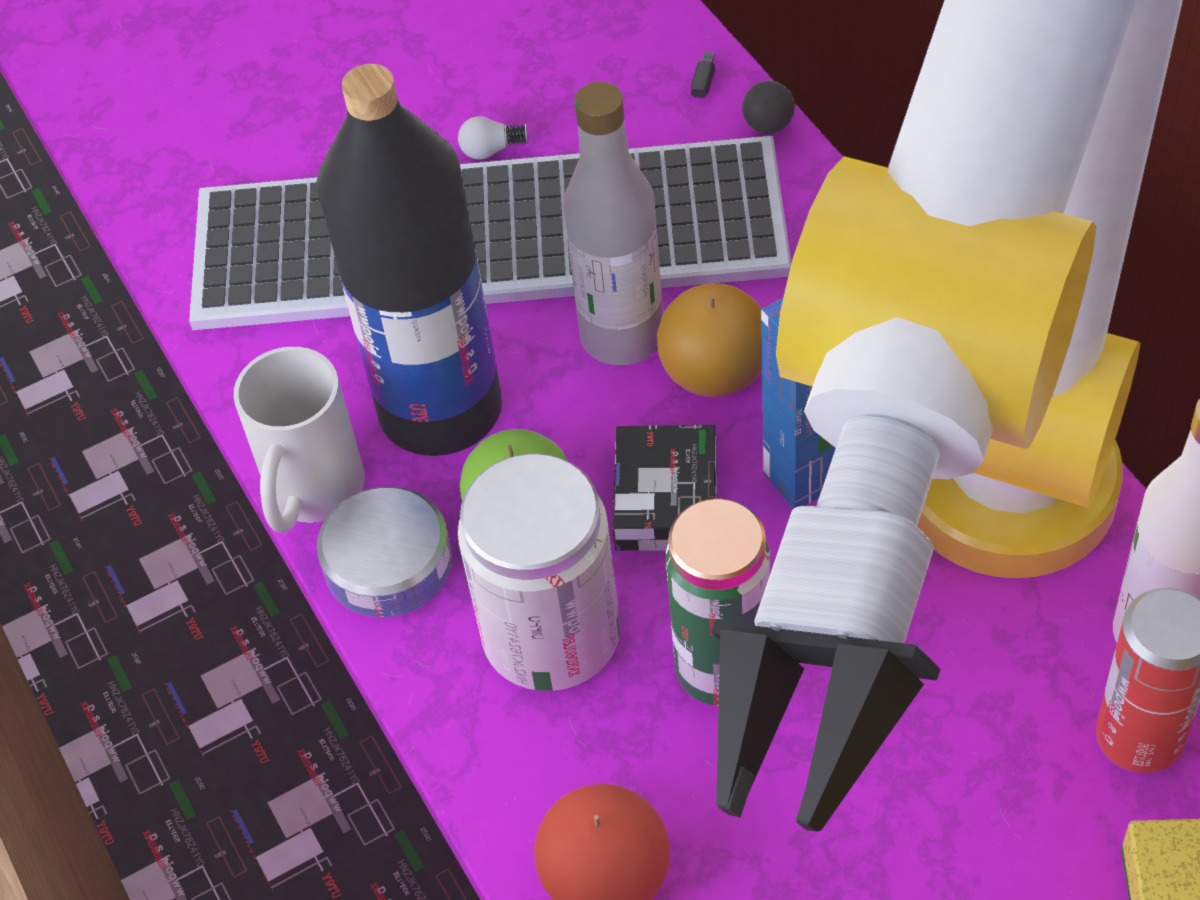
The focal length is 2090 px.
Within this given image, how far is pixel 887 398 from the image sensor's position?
902mm

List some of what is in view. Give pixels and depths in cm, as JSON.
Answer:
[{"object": "can", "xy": [1152, 682], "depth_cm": 116.7}, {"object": "jar", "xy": [540, 571], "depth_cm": 120.6}]

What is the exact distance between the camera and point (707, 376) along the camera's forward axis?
4.589 ft

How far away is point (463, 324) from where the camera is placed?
1.34m

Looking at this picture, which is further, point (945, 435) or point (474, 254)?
point (474, 254)

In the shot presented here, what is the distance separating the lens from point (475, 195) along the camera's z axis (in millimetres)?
1547

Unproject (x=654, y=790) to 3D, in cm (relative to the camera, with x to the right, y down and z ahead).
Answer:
(3.3, 20.8, 127.3)

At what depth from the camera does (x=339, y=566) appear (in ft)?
4.41

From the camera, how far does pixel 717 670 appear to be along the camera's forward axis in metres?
1.26

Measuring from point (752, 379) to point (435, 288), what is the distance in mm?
244

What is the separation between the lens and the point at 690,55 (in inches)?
64.57

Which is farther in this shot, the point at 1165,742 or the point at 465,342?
the point at 465,342

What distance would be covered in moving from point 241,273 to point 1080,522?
24.52 inches

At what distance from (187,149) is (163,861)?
767 mm

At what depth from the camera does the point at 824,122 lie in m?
2.29

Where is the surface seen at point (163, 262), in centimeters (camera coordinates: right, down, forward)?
(-32.4, -13.9, 155.3)

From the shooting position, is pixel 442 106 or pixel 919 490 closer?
pixel 919 490

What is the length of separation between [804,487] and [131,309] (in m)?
1.30
